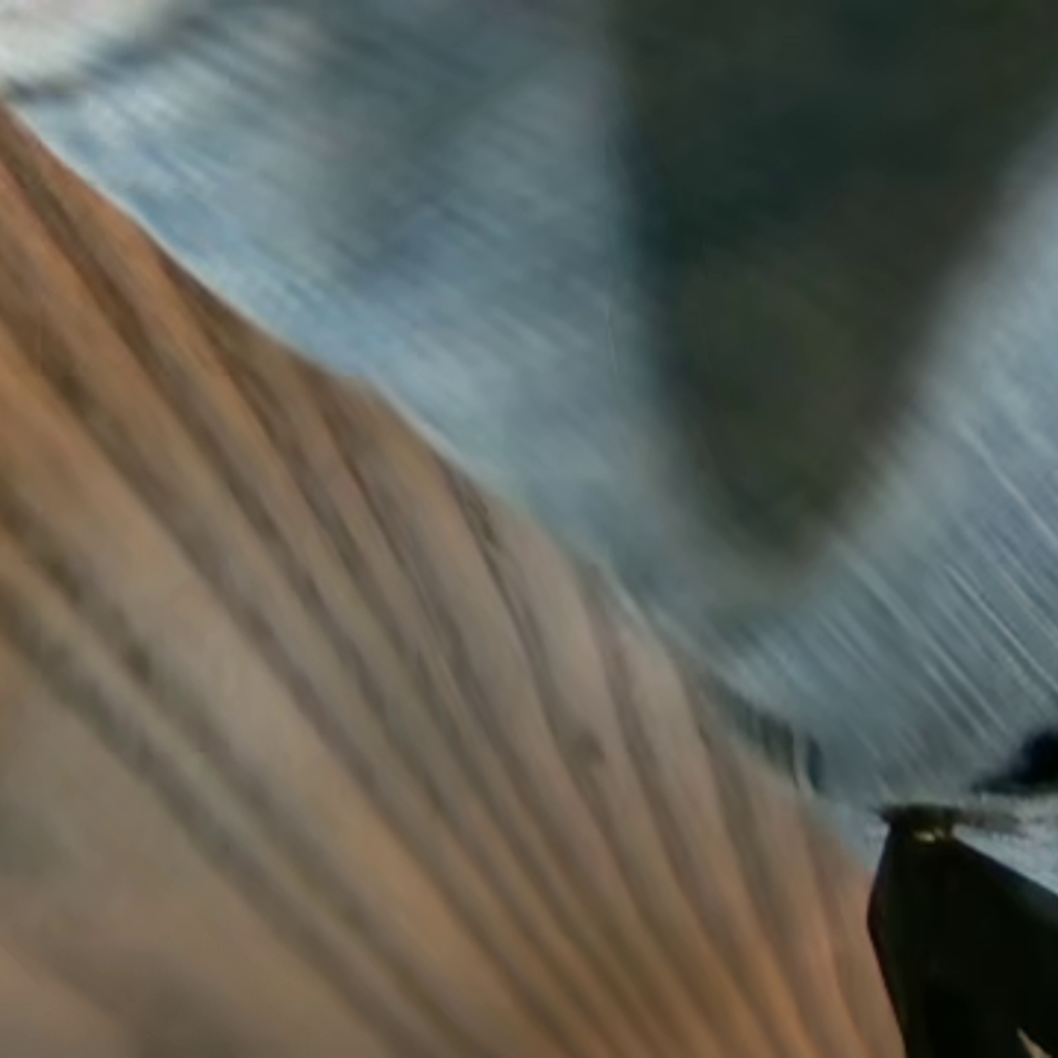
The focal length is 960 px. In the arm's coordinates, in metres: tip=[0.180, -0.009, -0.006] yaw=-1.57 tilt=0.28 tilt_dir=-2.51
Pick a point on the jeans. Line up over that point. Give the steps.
Jeans: at (844, 289)
Spot straight below the gripper: (394, 779)
Offset right in the picture ~ 0.035 m
Offset up in the picture ~ 0.056 m
Picture right, in the arm's axes = (cos(yaw), sin(yaw)) = (cos(-1.57), sin(-1.57)) = (0.001, -1.000)
Picture up, in the arm's axes = (-sin(yaw), cos(yaw)) = (1.000, 0.001)
Move = offset right * picture right + offset up * picture up = 0.035 * (0.001, -1.000) + 0.056 * (1.000, 0.001) = (0.056, -0.035) m
New position = tip + move = (0.180, -0.009) + (0.056, -0.035) = (0.236, -0.044) m
Length of the move = sqrt(0.056**2 + (-0.035)**2) = 0.066 m
Lined up before moving (within 0.02 m)? 0.066 >= 0.02, so no
